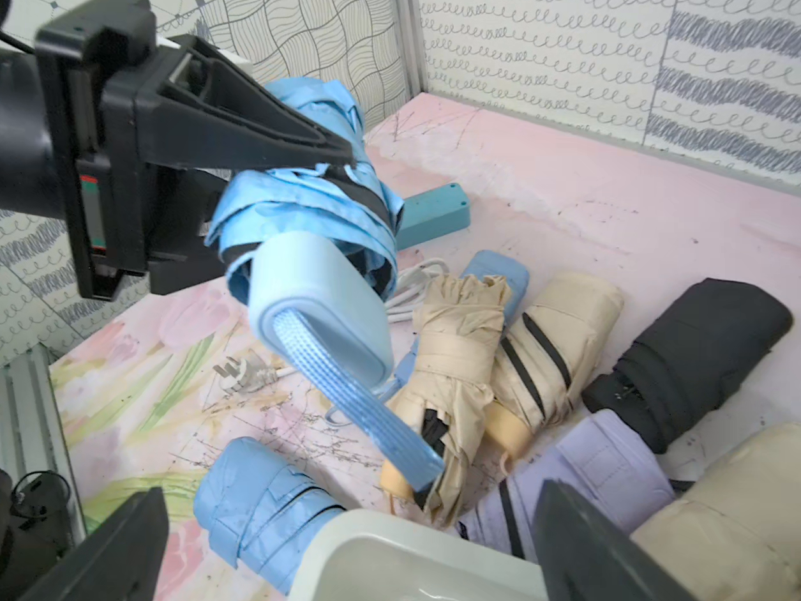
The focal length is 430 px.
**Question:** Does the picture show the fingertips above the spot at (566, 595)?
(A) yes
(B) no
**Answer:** A

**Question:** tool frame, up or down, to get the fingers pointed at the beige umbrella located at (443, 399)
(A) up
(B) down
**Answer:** B

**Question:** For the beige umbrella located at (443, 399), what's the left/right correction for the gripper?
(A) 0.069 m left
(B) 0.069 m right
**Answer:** B

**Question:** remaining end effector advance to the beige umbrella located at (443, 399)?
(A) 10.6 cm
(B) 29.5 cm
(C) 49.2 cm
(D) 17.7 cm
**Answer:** D

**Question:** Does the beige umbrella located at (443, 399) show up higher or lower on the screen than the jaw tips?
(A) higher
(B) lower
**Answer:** A

